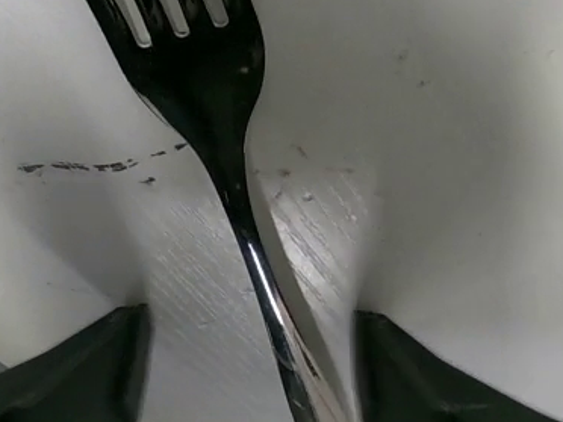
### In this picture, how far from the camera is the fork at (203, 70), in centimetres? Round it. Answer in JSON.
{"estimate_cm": 11}

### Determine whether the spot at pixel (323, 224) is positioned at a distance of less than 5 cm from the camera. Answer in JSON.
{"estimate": false}

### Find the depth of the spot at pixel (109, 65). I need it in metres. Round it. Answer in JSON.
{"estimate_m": 0.11}

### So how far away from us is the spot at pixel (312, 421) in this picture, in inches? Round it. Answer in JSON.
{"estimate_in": 7}

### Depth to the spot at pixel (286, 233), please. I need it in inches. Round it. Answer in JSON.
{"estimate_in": 5}

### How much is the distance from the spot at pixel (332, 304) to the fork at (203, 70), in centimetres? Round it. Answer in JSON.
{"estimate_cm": 7}

